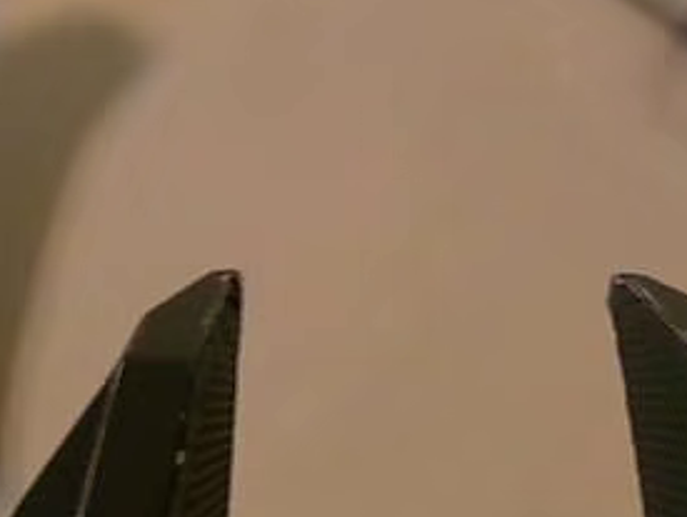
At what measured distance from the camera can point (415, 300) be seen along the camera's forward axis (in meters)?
0.310

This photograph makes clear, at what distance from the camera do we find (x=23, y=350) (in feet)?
1.078

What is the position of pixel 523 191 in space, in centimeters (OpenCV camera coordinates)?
(5.8, -2.2, 32.7)

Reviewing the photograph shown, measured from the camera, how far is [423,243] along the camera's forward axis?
1.058 feet

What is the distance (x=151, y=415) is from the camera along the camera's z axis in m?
0.082

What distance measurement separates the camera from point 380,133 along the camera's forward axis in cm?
35.4

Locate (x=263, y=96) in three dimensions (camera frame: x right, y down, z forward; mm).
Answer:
(-30, -60, 377)

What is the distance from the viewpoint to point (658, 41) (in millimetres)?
355

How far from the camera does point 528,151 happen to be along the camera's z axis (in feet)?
1.106

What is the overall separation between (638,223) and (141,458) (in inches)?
10.13

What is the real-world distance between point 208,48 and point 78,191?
3.13 inches

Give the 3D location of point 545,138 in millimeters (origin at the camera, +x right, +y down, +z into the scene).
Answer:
(68, -40, 338)

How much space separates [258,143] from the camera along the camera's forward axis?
363 millimetres

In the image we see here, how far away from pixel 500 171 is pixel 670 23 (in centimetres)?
9.0

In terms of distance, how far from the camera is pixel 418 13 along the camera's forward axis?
1.272 ft
